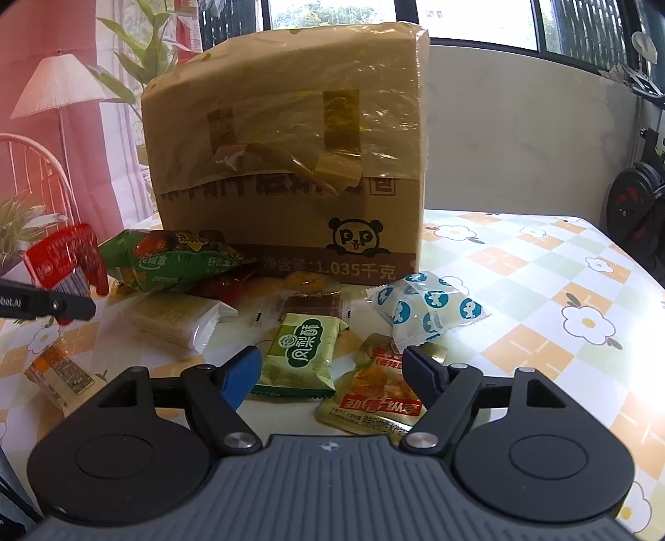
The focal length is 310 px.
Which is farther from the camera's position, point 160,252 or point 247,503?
point 160,252

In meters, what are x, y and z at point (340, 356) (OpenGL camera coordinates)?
(0.006, -0.055, -0.207)

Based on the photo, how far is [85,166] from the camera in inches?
18.21

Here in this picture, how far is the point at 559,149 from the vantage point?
45.26 inches

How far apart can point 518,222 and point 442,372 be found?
41.5 cm

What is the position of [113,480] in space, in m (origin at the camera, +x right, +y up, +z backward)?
(-0.040, -0.037, -0.037)

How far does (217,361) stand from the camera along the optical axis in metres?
0.211

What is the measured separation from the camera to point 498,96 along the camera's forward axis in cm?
112.0

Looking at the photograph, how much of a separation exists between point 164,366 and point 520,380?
229 mm

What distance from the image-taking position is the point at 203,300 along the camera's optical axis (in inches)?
9.85

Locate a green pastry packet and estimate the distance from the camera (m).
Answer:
(301,354), 0.191 m

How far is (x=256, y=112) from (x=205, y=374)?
220 mm

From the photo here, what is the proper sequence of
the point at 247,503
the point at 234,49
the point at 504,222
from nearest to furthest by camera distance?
the point at 247,503 < the point at 234,49 < the point at 504,222

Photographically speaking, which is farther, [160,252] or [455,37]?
[455,37]

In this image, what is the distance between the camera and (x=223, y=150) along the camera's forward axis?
0.252 meters

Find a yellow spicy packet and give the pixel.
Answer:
(380, 389)

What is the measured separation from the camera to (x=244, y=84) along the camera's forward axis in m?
0.216

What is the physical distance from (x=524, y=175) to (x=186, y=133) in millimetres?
1552

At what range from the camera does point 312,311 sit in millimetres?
253
